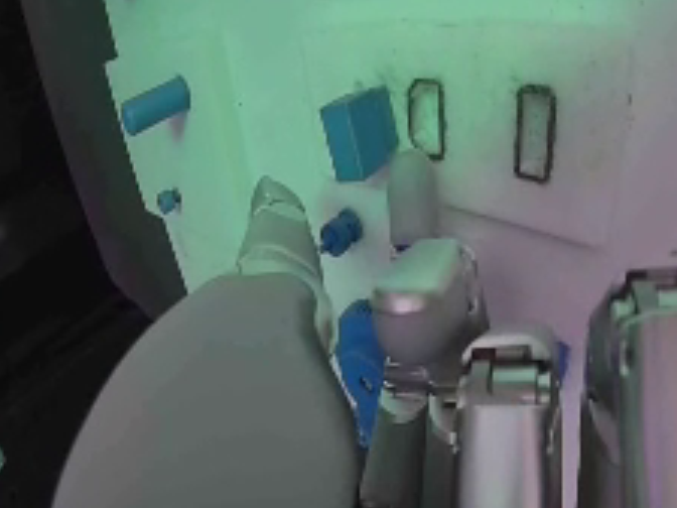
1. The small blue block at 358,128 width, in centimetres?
Approx. 2.6 centimetres
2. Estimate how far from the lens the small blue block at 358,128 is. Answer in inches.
Approx. 5.4 inches
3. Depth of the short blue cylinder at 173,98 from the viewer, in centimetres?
Approx. 20.7 centimetres
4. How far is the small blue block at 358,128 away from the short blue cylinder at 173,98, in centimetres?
Approx. 12.9 centimetres
